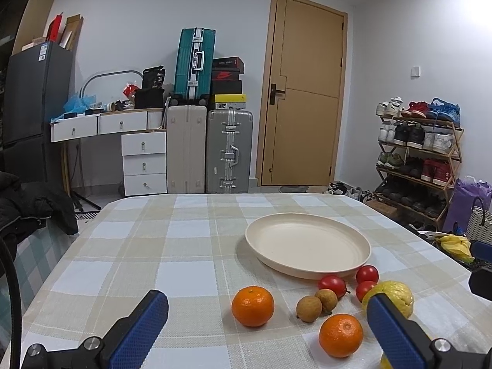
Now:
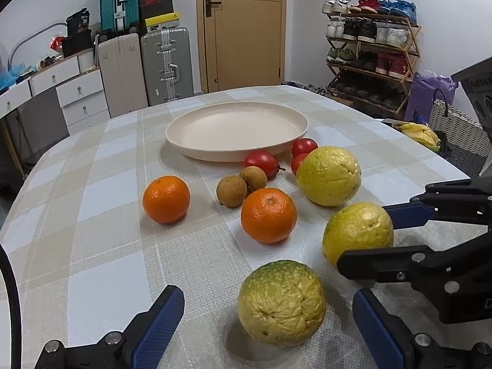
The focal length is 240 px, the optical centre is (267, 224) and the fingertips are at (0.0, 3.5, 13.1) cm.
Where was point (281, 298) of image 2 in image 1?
out of view
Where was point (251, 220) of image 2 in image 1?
[330, 340]
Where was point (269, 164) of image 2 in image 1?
[339, 288]
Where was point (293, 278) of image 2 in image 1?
out of view
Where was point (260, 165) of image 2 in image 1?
[332, 288]
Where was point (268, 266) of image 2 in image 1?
out of view
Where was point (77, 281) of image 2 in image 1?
[157, 355]
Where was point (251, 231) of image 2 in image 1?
[327, 347]
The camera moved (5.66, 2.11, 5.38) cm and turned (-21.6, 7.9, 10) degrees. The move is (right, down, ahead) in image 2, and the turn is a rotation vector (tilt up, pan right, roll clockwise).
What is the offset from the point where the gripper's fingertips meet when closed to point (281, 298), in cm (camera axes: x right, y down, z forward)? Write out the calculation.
In image 1: out of view, so can't triangulate
Depth ≈ 12.2 cm
Right of the camera = (x − centre x) × depth / focal length = (281 − 267) × 12.2 / 240 = 0.7 cm
Down from the camera = (y − centre y) × depth / focal length = (298 − 224) × 12.2 / 240 = 3.8 cm
Offset = (right, down, depth) − fingertips = (0.7, 3.8, 12.2) − (0.0, 3.5, 13.1) = (0.7, 0.3, -0.9) cm
Between the fingers? yes
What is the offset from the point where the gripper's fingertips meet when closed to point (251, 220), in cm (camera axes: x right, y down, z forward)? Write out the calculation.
In image 1: (330, 340)
Lens distortion: too large to triangulate
Depth ≈ 19.9 cm
Right of the camera = (x − centre x) × depth / focal length = (251 − 267) × 19.9 / 240 = -1.3 cm
Down from the camera = (y − centre y) × depth / focal length = (220 − 224) × 19.9 / 240 = -0.3 cm
Offset = (right, down, depth) − fingertips = (-1.3, -0.3, 19.9) − (0.0, 3.5, 13.1) = (-1.3, -3.8, 6.8) cm
Between the fingers? no
